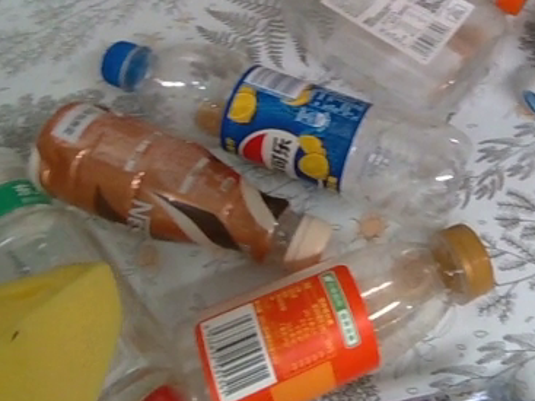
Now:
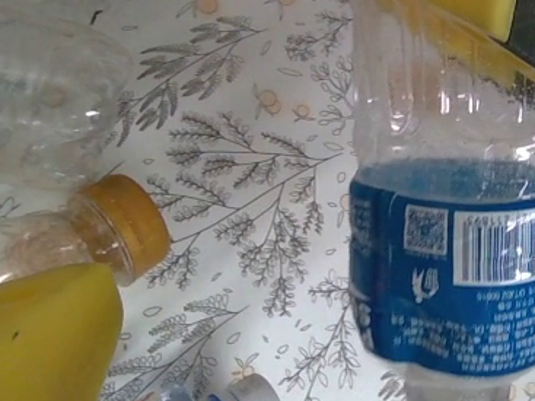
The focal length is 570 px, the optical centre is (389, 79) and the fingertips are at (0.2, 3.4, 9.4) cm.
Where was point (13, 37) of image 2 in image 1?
[402, 129]
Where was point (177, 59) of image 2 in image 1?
[504, 148]
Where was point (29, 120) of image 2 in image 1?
[409, 183]
